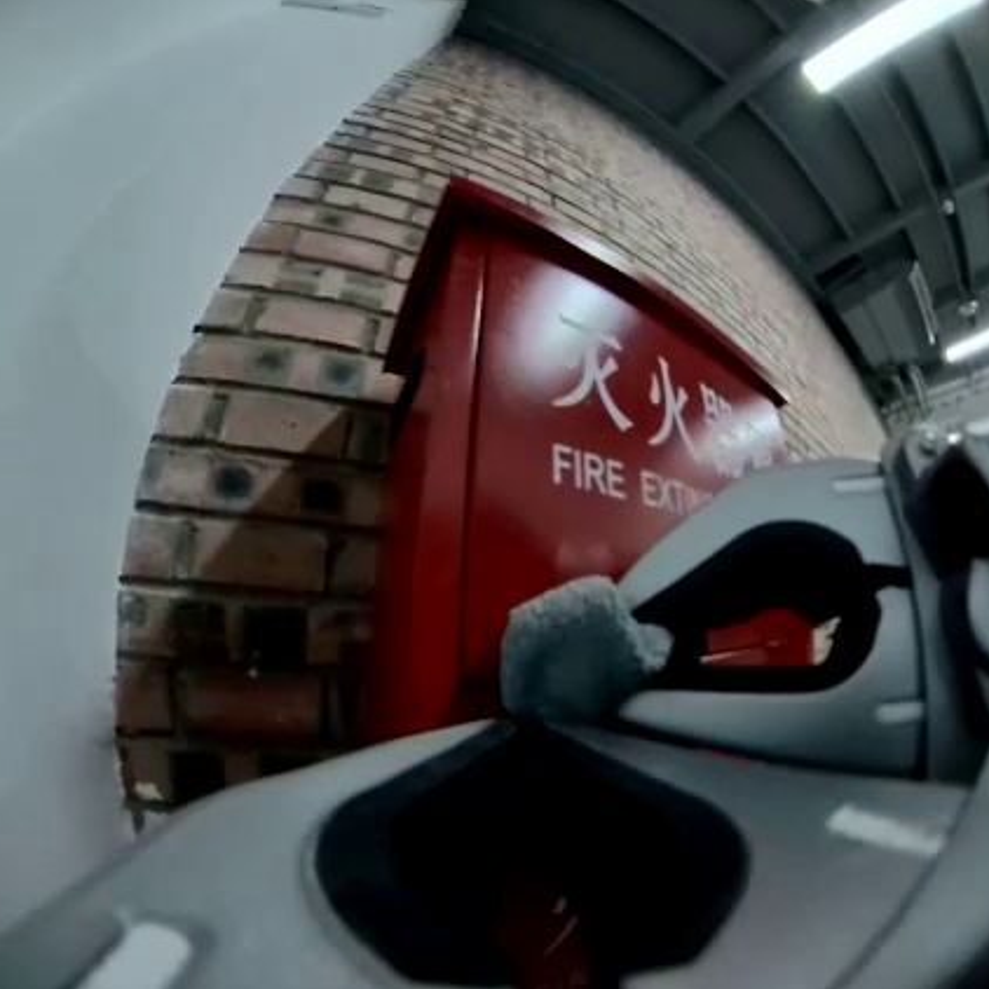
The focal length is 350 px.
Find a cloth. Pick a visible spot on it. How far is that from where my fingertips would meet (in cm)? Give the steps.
Where the fingertips would meet: pixel (525, 710), depth ≈ 11.0 cm
Cloth: pixel (573, 652), depth ≈ 9.3 cm
Ahead = object depth - fingertip depth = 9.3 - 11.0 = -1.7 cm
Right of the fingertips ≈ 1.1 cm
Down from the fingertips ≈ -2.5 cm
Total distance = sqrt(ahead^2 + right^2 + down^2) = sqrt((-1.7)^2 + 1.1^2 + (-2.5)^2) = 3.2 cm
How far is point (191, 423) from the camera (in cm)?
23.8
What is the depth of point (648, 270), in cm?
59.9
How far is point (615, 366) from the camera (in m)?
0.171
